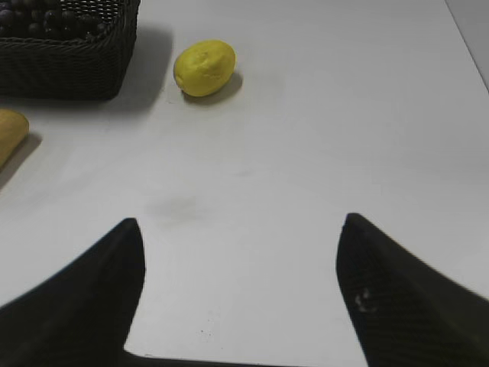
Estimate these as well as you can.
The depth of the lemon at (204, 68) is 43.5 centimeters.
With respect to the gripper tips, the lateral displacement of the lemon at (204, 68) is 3.8 centimeters to the left.
The gap between the jaw tips and the long yellow fruit at (8, 134) is about 36.3 centimeters.
